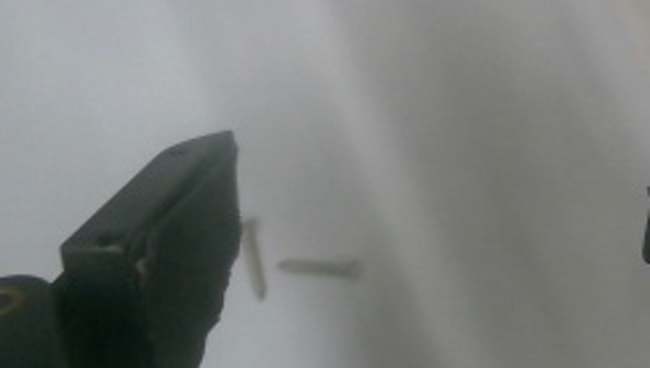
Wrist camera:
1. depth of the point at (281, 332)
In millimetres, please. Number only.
182
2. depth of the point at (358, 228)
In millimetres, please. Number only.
187
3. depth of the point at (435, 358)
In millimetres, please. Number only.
182
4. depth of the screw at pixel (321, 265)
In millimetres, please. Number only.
185
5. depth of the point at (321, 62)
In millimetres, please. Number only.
194
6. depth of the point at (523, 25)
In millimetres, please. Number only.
197
